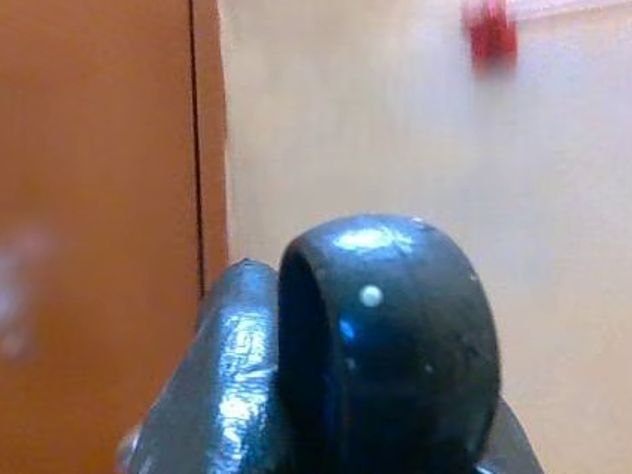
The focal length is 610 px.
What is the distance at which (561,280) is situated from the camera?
52.9cm

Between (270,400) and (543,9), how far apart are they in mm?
571

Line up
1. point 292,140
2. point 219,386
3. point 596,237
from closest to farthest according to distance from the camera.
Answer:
point 219,386
point 596,237
point 292,140

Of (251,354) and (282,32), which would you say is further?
(282,32)

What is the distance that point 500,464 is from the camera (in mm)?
62

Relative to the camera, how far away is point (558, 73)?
1.775 ft

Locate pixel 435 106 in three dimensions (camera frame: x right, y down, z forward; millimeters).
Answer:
(111, -122, 579)

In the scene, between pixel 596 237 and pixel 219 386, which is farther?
pixel 596 237

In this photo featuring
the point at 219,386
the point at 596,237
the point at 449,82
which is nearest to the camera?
the point at 219,386

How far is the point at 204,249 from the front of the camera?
0.700m

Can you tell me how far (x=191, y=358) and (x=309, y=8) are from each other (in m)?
0.633

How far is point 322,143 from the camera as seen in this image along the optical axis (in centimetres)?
62.5

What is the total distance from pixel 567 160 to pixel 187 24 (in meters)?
0.454

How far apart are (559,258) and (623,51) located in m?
0.179

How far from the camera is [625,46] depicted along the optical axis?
0.524m

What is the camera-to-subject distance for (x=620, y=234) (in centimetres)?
51.6

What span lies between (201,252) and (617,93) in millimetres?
445

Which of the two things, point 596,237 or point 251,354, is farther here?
point 596,237

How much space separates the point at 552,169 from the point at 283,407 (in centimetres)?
52.4

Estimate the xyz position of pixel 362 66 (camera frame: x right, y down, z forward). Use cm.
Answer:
(4.6, -17.0, 61.2)

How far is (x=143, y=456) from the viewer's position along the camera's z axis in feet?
0.192

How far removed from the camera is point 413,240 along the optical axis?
6.4 centimetres

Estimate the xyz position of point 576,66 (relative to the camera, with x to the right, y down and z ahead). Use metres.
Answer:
(0.221, -0.145, 0.536)
